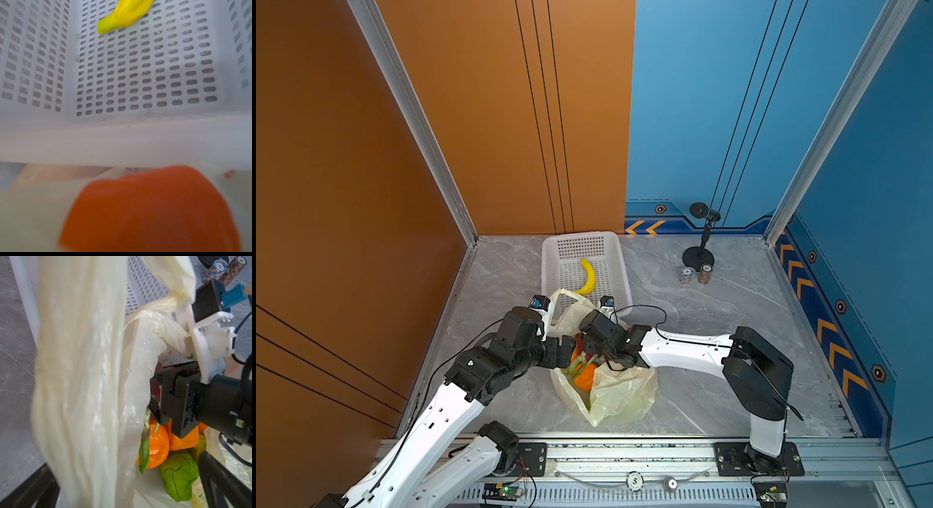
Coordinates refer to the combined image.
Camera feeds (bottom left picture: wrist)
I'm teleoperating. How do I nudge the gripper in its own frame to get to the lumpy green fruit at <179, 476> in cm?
right: 7.6 centimeters; down: 14.3 centimeters; forward: 7.5 centimeters
